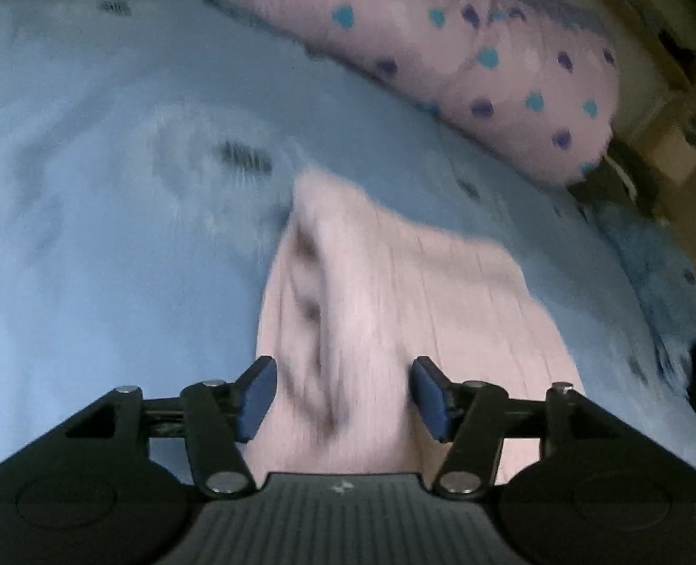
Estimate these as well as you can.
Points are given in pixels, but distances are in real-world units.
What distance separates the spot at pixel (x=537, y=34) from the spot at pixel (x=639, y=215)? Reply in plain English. It's about 0.632 m.
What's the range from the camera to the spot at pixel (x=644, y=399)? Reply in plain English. Approximately 0.417 m.
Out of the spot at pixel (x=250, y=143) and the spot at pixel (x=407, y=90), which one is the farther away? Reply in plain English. I'd go with the spot at pixel (x=407, y=90).
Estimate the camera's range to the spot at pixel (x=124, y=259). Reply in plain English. Its depth is about 0.188 m.
